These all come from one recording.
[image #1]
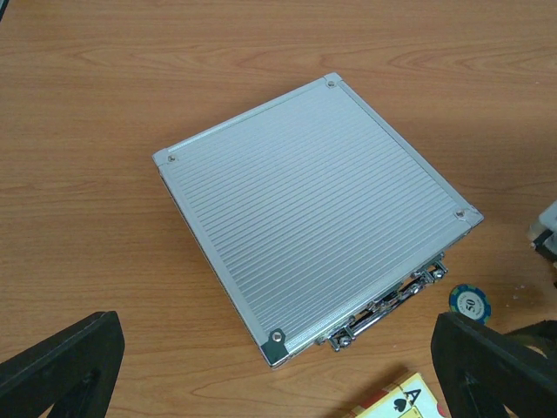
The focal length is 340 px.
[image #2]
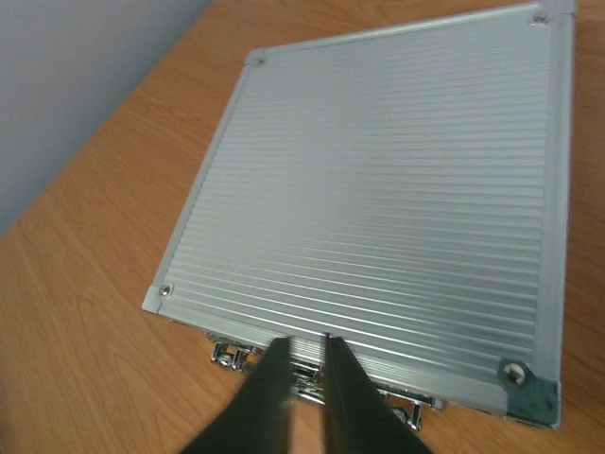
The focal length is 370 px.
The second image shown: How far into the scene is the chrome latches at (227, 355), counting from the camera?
Around 0.204 metres
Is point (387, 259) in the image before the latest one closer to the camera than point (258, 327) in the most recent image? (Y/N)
N
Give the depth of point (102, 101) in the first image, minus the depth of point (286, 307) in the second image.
0.219 metres
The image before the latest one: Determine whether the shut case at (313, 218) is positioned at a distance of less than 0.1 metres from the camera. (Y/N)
N
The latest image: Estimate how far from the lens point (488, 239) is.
Around 0.153 metres
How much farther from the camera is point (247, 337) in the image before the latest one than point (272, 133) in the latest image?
0.073 metres
